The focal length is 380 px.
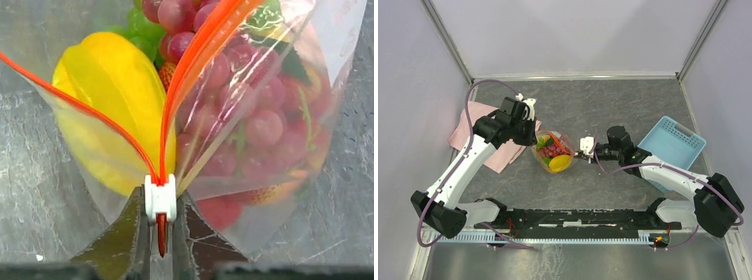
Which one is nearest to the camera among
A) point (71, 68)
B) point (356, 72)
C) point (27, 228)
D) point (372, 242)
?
point (71, 68)

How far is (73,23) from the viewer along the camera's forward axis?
1.070 feet

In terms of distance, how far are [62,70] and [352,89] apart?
1.062 ft

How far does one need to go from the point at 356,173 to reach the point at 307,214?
7.6 cm

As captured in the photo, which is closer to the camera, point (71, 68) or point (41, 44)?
point (71, 68)

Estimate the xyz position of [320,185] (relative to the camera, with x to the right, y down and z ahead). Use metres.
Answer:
(0.123, 0.042, 0.356)

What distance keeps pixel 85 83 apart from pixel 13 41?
0.522 feet

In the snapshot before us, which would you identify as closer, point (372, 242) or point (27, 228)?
point (27, 228)

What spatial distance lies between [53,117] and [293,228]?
8.70 inches

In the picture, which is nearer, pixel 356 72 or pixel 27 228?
pixel 27 228

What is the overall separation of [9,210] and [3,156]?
1.56 inches

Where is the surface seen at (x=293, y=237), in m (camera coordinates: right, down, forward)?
(0.091, 0.084, 0.328)

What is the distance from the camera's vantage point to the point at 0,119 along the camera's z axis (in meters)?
0.277

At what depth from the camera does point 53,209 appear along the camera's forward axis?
0.269 m

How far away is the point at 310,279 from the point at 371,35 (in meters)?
0.487

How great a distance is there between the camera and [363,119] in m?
0.404

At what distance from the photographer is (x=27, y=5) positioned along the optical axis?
1.040ft

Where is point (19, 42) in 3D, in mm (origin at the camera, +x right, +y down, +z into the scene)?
(-136, -80, 303)

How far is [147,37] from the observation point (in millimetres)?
216

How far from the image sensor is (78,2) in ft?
1.100

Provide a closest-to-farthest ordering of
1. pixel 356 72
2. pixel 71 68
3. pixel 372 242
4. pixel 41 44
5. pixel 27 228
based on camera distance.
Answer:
pixel 71 68 < pixel 27 228 < pixel 41 44 < pixel 372 242 < pixel 356 72

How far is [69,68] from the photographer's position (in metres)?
0.192

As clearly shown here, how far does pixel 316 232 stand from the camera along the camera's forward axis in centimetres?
33.7
